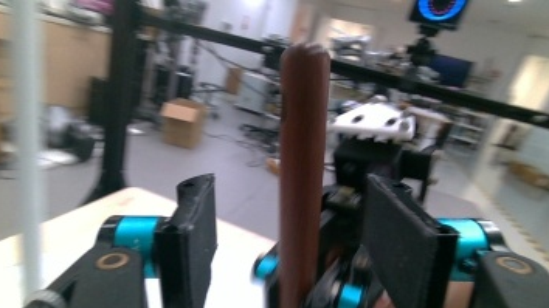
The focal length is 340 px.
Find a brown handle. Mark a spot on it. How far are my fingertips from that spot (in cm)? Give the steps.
Where the fingertips would meet: at (286, 207), depth ≈ 11.4 cm
Brown handle: at (306, 59), depth ≈ 9.2 cm
Forward = object depth − fingertip depth = 9.2 − 11.4 = -2.2 cm
Right of the fingertips ≈ 0.4 cm
Down from the fingertips ≈ -4.2 cm
Distance = √(forward² + right² + down²) = √((-2.2)² + 0.4² + (-4.2)²) = 4.8 cm
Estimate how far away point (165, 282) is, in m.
0.078
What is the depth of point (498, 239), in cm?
7.5
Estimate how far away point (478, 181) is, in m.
4.283
